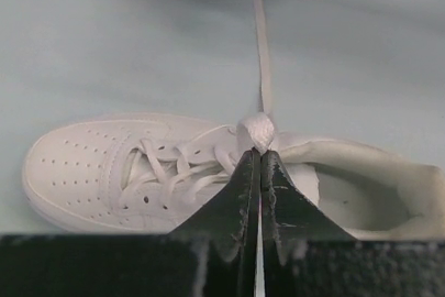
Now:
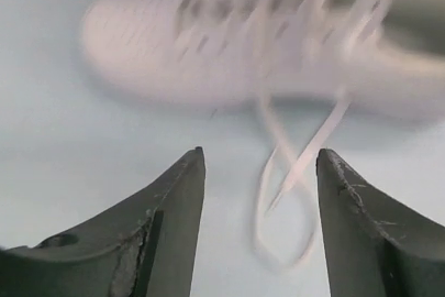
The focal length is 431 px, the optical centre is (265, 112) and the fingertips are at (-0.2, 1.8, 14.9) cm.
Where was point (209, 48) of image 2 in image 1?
[148, 211]
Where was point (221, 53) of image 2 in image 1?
[159, 216]
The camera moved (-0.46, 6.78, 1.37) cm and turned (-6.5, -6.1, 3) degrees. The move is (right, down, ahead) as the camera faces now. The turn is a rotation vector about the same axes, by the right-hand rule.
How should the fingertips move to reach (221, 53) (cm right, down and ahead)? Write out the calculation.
Same point in image 1: (159, 216)
Lens distortion: small
Without the rotation = (159, 216) rotated by (6.5, 6.1, -3) degrees = (212, 168)
Parallax in y = 168 − 53 = 115 px
Pixels from centre = 168 − 112 = 56 px
Depth = (focal length × move down − pixels from centre × move ahead) ÷ parallax = (431 × 6.78 − 56 × 1.37) ÷ 115 = (2922.18 − 76.72) ÷ 115 = 2845.46 ÷ 115 = 24.7 cm
Right of the camera = (x − centre x) × depth ÷ focal length = (221 − 265) × 24.7 ÷ 431 = -2.5 cm
Down from the camera = (y − centre y) × depth ÷ focal length = (53 − 112) × 24.7 ÷ 431 = -3.4 cm
From the fingertips = (right, down, depth) − fingertips = (-2.5, -3.4, 24.7) − (-0.2, 1.8, 14.9) = (-2.3, -5.2, 9.8) cm
Would closing now pinch that exact spot? no
